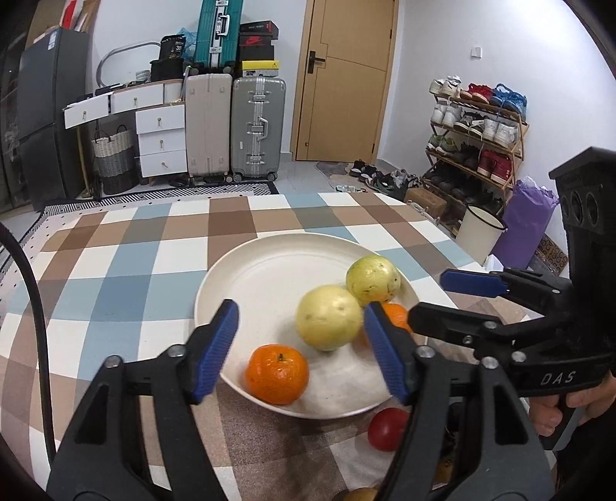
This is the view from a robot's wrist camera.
What's the distance from my viewpoint to the cream plate at x=270, y=247? Roughly is fine.
28 cm

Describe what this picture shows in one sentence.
Black gripper jaws with blue pads are held over a checkered tablecloth with a plate of orange and yellow-green fruit on it, in a room with suitcases, a wooden door and a shoe rack.

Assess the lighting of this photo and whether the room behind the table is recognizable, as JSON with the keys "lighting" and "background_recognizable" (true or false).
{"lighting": "bright, even indoor light", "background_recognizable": true}

Does the spot at pixel x=290, y=219 fall at a range of less than 74 cm from the camera? True or false?
true

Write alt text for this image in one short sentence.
Robotic grippers reach toward a plate of fruit on a checkered tablecloth.

